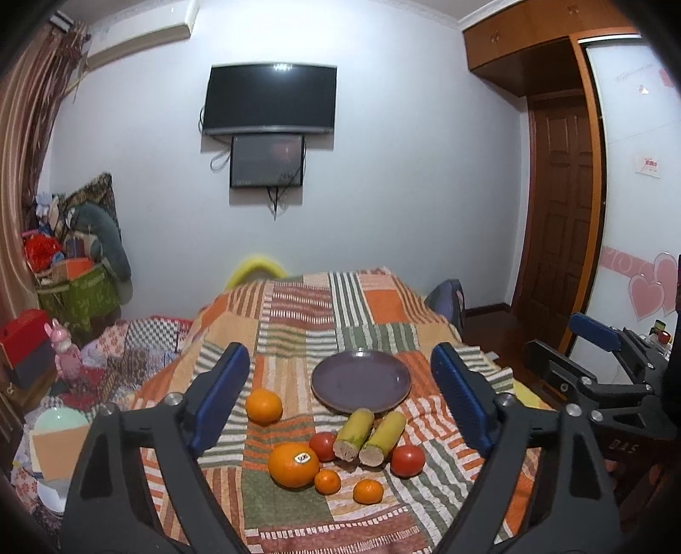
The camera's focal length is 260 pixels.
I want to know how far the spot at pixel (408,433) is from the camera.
13.8 in
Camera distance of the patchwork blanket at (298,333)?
25.6 in
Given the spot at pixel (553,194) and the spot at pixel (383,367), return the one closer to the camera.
the spot at pixel (383,367)
